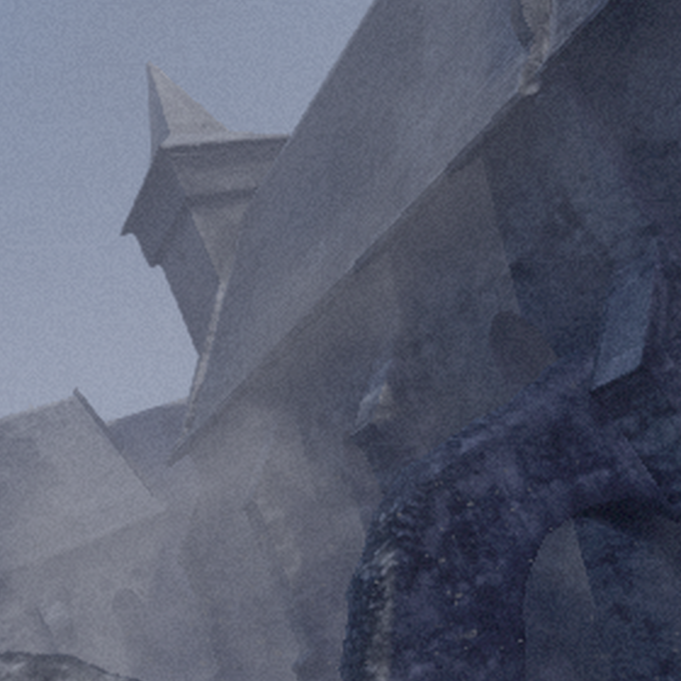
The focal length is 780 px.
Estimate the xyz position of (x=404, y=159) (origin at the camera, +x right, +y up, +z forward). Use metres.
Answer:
(0.91, 2.73, 11.61)

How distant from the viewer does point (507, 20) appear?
987 centimetres

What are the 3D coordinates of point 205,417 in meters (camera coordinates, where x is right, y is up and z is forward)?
(-3.06, -1.65, 17.08)

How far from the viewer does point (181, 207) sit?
21.8 m

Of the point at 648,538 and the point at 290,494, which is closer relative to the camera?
the point at 648,538

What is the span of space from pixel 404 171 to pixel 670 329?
487 cm

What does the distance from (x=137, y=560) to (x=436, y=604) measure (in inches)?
812

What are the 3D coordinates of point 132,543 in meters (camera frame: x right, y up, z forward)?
(-7.01, -6.68, 25.62)

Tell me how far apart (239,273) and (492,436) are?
13.2 meters

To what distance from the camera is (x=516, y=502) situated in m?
7.70

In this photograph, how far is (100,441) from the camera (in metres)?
29.0

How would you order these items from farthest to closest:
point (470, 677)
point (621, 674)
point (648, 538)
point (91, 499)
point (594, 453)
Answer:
point (91, 499), point (621, 674), point (648, 538), point (594, 453), point (470, 677)

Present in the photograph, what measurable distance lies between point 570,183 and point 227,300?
505 inches

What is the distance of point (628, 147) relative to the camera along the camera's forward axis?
8.70m

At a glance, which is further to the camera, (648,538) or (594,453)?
(648,538)

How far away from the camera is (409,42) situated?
43.4ft

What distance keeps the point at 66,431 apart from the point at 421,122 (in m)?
22.3

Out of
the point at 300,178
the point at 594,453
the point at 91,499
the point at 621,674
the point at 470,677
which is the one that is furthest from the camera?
the point at 91,499

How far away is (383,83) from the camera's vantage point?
1390 centimetres

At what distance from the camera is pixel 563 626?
10.7 m

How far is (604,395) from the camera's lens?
779 centimetres

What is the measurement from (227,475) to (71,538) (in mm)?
9647
